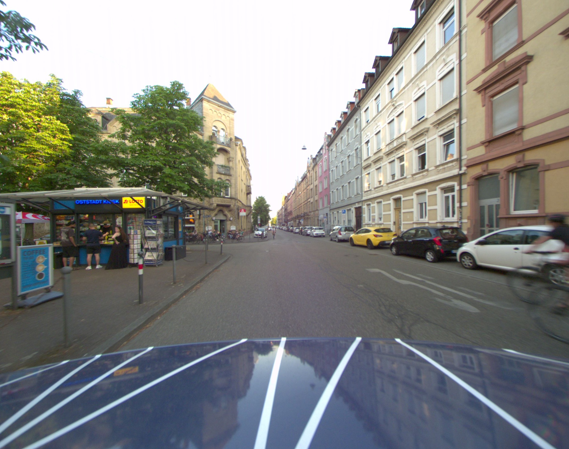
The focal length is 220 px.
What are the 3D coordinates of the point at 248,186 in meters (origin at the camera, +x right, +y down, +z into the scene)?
(-6.58, -6.87, 40.31)

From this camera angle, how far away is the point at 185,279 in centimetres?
705

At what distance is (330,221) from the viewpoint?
39.2 meters

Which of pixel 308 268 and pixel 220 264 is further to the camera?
pixel 220 264

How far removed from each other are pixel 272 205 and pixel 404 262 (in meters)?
60.9

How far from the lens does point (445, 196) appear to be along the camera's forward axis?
45.7 feet

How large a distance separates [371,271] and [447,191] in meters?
10.3

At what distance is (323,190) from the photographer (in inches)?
1748

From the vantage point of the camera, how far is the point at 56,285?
264 cm

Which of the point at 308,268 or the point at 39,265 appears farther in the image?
the point at 308,268

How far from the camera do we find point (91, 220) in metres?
8.68

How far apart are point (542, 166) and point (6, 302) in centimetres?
1742

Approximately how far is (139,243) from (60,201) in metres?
2.63

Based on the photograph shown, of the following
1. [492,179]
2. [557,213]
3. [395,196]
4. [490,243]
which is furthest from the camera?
[395,196]

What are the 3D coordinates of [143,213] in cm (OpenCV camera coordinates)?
(-545, -41, 853)

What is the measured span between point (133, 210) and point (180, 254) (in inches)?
110

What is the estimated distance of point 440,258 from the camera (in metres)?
8.54

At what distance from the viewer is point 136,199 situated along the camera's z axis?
7372 millimetres

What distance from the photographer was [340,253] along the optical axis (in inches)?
524

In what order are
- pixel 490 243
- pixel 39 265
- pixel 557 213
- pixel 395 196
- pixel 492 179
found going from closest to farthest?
pixel 39 265, pixel 490 243, pixel 557 213, pixel 492 179, pixel 395 196

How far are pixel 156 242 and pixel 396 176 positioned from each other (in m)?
18.3

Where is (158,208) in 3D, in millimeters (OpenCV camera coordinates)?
(-5012, -646, 8821)

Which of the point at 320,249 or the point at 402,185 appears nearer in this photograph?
the point at 320,249
